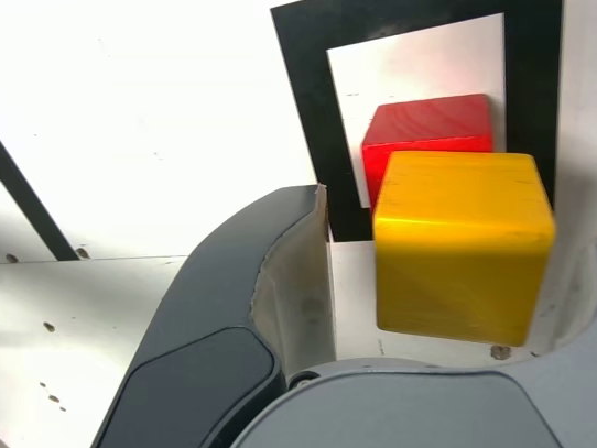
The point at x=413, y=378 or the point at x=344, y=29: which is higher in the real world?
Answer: the point at x=413, y=378
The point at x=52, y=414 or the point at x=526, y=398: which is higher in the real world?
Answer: the point at x=526, y=398
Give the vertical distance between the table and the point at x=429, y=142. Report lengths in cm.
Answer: 3.9 cm
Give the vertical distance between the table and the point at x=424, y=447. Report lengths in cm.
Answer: 13.7 cm
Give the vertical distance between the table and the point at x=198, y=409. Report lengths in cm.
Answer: 13.6 cm
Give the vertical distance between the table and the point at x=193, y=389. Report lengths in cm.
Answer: 13.3 cm
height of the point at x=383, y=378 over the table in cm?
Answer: 12.8 cm
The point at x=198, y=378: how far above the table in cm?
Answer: 13.1 cm
